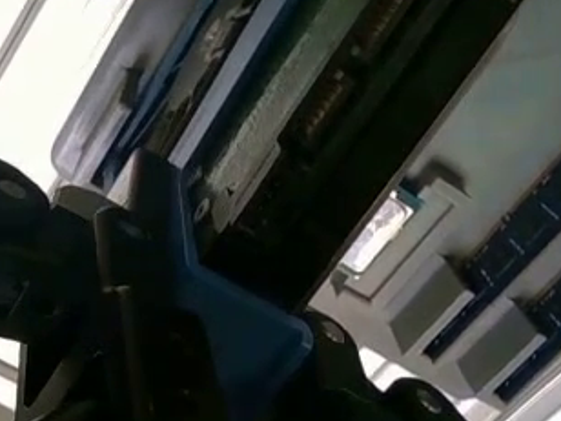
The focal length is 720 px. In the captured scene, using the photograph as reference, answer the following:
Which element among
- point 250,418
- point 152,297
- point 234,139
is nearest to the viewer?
point 152,297

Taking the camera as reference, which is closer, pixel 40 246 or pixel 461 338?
pixel 40 246

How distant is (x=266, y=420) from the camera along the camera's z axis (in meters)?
0.118

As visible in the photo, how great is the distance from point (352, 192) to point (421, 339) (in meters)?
0.155

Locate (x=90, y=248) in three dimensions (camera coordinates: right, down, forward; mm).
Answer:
(-30, 6, 110)

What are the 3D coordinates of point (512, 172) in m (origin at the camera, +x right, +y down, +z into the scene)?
(0.081, -0.013, 0.271)

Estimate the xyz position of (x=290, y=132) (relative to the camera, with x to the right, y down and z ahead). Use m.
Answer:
(0.001, -0.014, 0.128)

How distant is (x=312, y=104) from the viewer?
128mm

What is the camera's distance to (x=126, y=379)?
7.8cm

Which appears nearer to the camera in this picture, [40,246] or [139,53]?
[40,246]

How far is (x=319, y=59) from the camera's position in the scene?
12.9 cm

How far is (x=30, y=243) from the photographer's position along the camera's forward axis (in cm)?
10.2

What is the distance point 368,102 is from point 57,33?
14.8 cm

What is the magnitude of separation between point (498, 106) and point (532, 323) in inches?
3.23

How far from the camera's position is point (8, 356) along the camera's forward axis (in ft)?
0.949

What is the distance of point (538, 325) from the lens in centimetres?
28.0

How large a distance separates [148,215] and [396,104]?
46 millimetres

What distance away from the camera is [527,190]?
27.5 centimetres

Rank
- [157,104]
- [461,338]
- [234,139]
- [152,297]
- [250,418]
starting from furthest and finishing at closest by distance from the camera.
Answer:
[461,338]
[157,104]
[234,139]
[250,418]
[152,297]

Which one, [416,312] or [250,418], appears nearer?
[250,418]

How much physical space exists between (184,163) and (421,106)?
0.052 metres

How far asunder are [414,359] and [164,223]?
0.578ft

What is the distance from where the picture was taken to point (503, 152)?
0.267 metres
